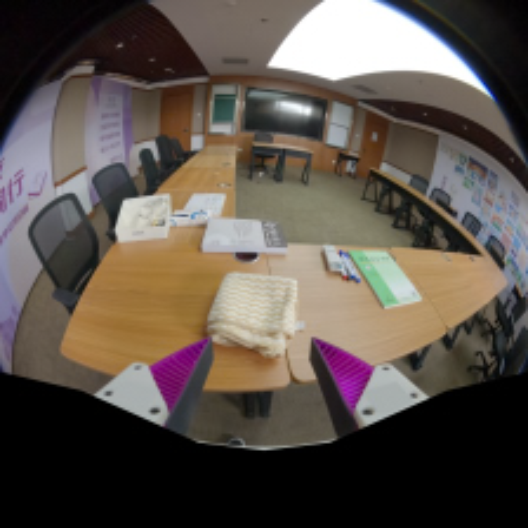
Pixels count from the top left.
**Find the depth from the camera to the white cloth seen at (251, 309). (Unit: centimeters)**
about 43.2 cm

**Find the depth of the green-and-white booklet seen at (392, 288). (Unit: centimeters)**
about 60.1 cm

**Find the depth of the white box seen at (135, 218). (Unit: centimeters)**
about 68.2 cm

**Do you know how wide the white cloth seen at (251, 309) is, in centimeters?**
about 17.6 cm

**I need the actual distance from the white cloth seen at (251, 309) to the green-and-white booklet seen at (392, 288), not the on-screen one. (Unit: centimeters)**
about 49.4 cm

